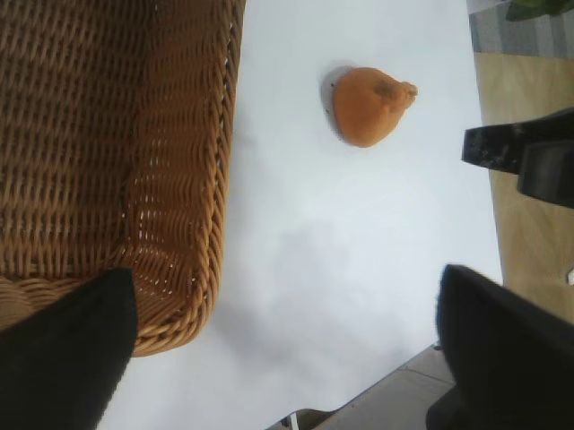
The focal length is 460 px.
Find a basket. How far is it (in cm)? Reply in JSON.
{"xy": [117, 161], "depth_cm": 30.6}
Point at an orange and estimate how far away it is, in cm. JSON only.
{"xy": [368, 102], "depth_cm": 45.3}
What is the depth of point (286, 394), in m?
0.418
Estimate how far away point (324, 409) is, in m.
0.448
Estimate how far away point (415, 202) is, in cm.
55.6
